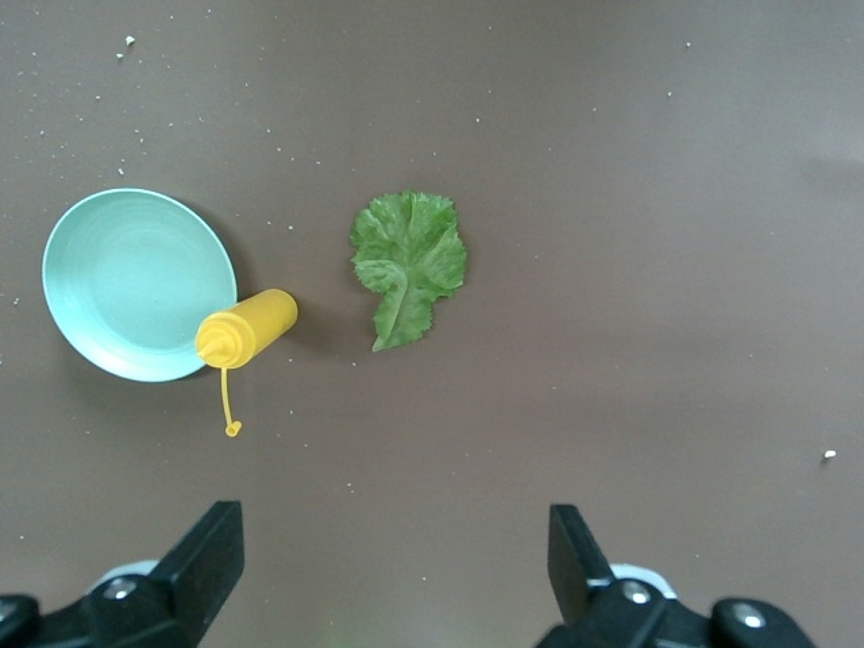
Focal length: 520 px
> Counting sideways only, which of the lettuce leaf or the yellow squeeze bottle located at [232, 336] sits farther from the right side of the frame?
the yellow squeeze bottle
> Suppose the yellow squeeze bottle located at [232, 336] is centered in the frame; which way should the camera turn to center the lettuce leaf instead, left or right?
right
